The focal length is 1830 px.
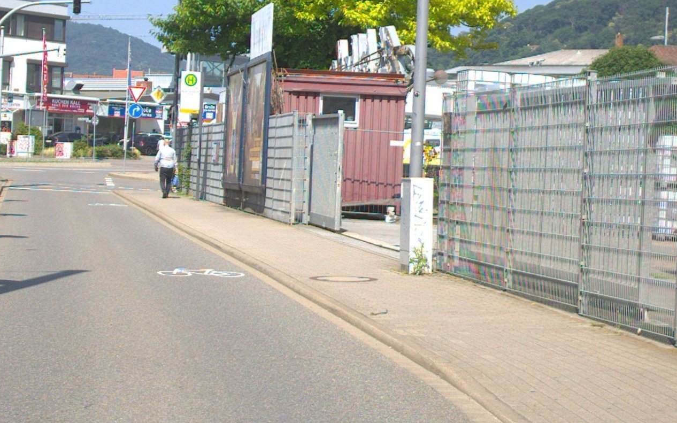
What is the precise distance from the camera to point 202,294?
18.0m

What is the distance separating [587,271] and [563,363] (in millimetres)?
4900

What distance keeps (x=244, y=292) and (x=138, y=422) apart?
8777mm

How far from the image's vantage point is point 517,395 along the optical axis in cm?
1121

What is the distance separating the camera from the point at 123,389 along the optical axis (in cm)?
1100

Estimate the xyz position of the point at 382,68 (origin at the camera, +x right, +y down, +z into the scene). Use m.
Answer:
(1.10, -3.51, 45.29)

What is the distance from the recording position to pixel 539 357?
1313cm

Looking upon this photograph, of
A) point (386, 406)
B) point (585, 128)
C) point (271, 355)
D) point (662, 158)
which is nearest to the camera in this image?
point (386, 406)

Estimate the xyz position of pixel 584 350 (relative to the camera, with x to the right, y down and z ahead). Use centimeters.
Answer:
(180, 101, 1348)

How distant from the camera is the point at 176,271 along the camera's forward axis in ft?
69.1

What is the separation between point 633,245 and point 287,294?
451cm

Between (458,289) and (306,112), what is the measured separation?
15.7 meters

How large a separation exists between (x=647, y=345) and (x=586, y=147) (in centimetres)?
298

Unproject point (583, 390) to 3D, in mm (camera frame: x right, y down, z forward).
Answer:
(1501, 1092, 11325)

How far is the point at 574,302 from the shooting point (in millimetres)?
16959

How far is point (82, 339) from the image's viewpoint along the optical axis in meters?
13.7

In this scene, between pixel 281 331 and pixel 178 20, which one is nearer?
pixel 281 331

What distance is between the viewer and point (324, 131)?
3356cm

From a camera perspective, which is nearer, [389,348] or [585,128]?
[389,348]

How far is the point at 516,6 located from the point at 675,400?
42.4 metres

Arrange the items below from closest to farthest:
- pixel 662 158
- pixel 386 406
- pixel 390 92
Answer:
1. pixel 386 406
2. pixel 662 158
3. pixel 390 92

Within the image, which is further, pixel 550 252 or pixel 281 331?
pixel 550 252

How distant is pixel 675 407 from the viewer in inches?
420
